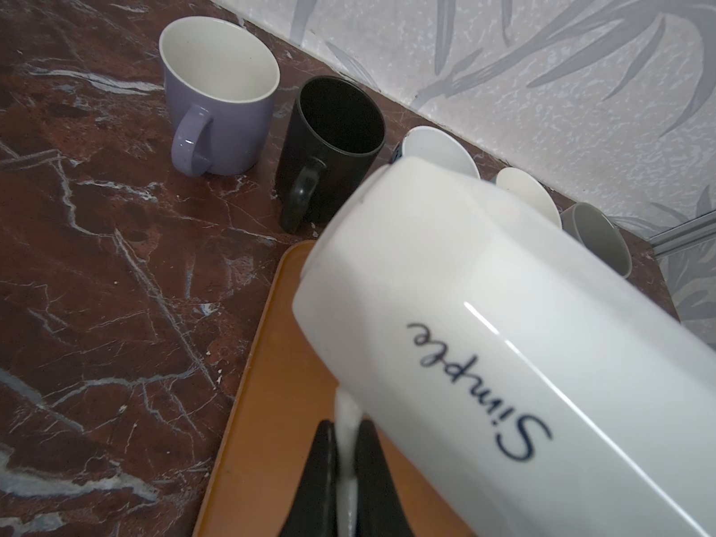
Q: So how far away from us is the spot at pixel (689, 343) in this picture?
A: 7.2 centimeters
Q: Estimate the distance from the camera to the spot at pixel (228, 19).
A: 37.9 centimeters
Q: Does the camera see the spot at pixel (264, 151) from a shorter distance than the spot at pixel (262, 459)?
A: No
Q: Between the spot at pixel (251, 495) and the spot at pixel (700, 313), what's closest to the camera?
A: The spot at pixel (251, 495)
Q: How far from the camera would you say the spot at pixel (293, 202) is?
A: 22.8 centimeters
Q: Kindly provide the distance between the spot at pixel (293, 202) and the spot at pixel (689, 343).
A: 21.0 centimeters
